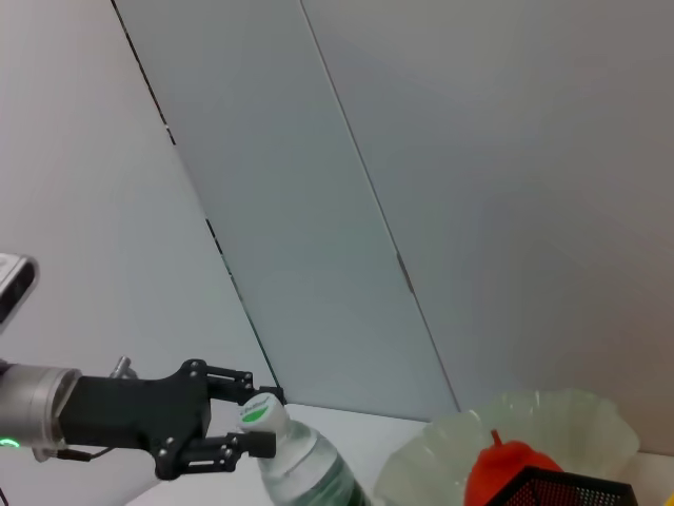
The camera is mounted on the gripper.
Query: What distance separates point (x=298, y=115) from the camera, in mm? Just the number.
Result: 724
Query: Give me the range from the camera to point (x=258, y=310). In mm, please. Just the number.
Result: 995
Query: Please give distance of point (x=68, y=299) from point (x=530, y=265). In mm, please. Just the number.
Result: 634
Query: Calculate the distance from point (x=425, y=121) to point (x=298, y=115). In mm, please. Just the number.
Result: 191
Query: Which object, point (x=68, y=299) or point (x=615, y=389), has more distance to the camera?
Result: point (x=68, y=299)
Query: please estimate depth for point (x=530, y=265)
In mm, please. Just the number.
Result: 561
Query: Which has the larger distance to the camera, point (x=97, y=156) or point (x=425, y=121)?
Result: point (x=97, y=156)
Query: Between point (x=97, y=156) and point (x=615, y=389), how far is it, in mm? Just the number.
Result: 739
